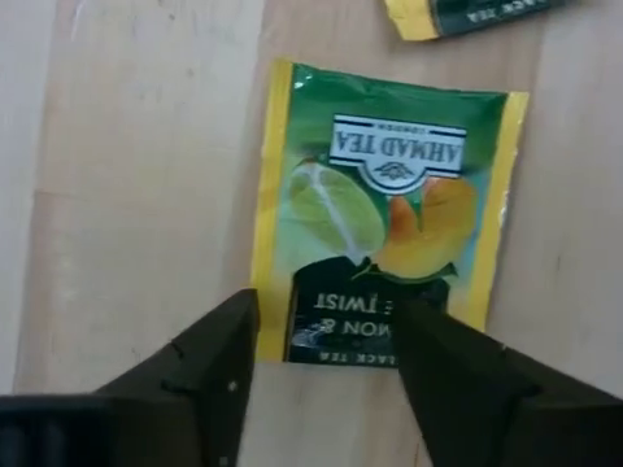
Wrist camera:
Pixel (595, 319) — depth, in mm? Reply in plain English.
Looks like 118 mm.
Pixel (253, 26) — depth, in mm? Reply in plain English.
Looks like 89 mm.
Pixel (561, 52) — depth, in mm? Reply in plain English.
Looks like 104 mm.
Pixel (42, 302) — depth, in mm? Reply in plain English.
Looks like 88 mm.
